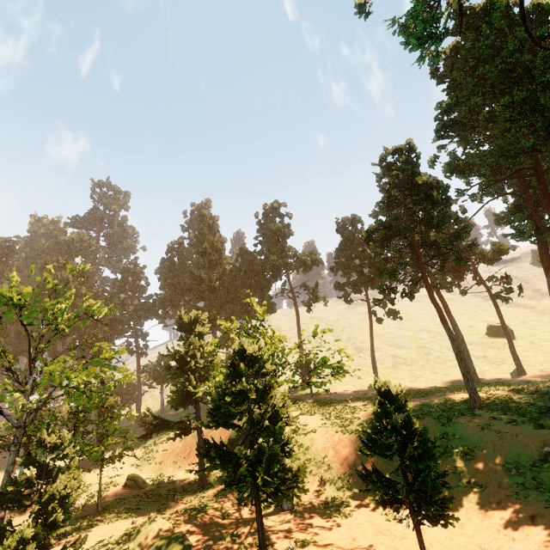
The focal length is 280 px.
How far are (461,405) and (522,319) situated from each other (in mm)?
58848

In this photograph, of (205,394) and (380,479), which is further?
(205,394)

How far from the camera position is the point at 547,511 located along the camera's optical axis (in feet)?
35.7

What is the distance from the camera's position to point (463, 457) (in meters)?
14.9

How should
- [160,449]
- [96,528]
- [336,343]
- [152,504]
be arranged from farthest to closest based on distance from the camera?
1. [336,343]
2. [160,449]
3. [152,504]
4. [96,528]

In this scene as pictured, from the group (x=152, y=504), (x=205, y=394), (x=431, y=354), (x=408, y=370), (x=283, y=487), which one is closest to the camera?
(x=283, y=487)

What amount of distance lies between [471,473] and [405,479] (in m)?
8.10

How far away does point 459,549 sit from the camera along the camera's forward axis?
10359 millimetres

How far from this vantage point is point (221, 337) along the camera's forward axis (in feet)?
158

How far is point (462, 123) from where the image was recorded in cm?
2586

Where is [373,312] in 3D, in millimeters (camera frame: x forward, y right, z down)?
(38406, 13742, 5221)

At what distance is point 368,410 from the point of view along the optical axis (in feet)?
77.4

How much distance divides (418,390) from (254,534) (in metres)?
23.5

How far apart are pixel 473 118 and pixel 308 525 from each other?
116 feet

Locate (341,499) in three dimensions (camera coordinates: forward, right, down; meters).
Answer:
(15.58, 3.77, 12.73)

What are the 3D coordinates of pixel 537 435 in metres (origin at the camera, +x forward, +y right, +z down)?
(14.23, 13.58, 8.29)

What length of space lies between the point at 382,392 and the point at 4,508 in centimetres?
1442

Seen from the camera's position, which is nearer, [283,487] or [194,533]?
[283,487]

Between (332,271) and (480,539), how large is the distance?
29099 millimetres

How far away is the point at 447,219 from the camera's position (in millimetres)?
23125

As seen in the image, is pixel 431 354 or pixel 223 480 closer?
pixel 223 480

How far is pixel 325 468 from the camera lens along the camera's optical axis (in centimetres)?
1819

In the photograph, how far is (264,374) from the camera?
514 inches
